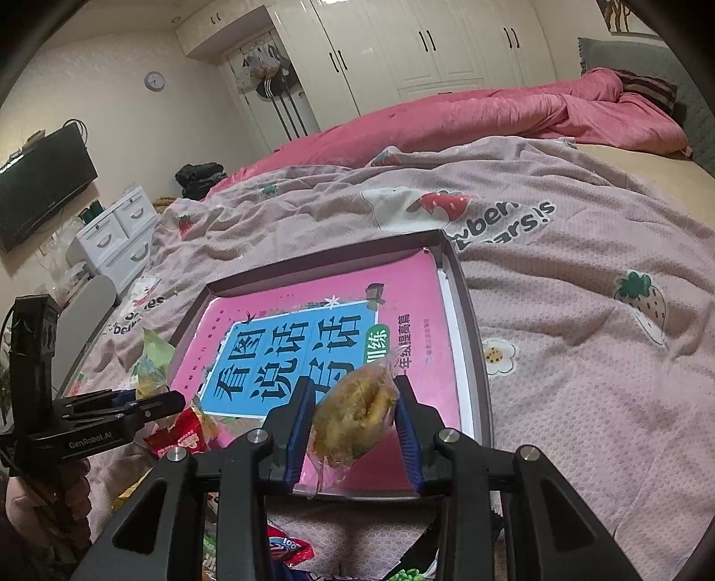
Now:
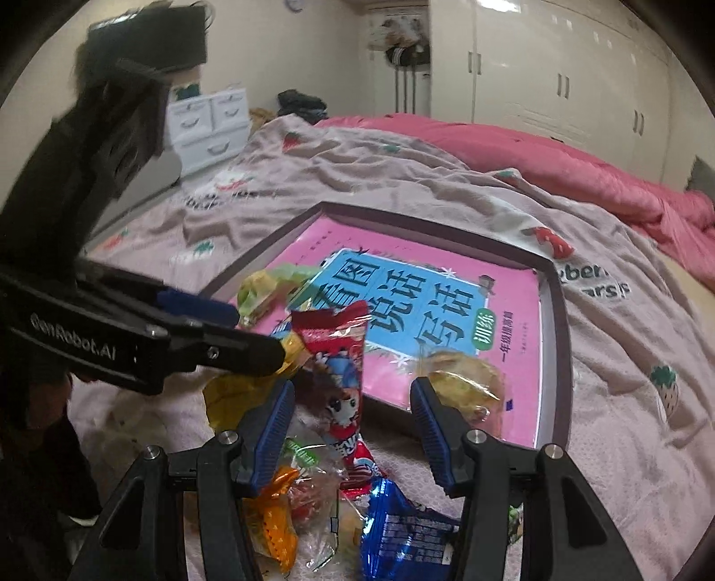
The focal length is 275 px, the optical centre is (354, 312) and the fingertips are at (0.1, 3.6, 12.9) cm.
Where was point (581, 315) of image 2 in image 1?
[500, 271]
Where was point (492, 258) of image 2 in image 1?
[378, 260]
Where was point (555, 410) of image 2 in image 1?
[479, 413]
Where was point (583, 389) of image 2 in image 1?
[526, 364]
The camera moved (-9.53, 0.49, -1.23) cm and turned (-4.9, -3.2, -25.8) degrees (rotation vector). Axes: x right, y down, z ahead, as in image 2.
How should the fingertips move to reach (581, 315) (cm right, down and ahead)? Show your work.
Same point in image 1: (500, 271)
Lens distortion: too large to triangulate
Depth ≈ 21.9 cm
Right of the camera ≈ 24.2 cm
Down from the camera ≈ 0.3 cm
From the fingertips = (right, down, depth) - fingertips = (24.2, 0.3, 21.9) - (0.1, 3.6, 12.9) = (24.1, -3.3, 9.0) cm
Would closing now pinch that exact spot? no
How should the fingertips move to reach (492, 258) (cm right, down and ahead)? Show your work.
Same point in image 1: (378, 260)
Lens distortion: too large to triangulate
Depth ≈ 28.5 cm
Right of the camera ≈ 16.0 cm
Down from the camera ≈ -6.3 cm
From the fingertips = (right, down, depth) - fingertips = (16.0, -6.3, 28.5) - (0.1, 3.6, 12.9) = (15.9, -9.9, 15.6) cm
Would closing now pinch that exact spot? no
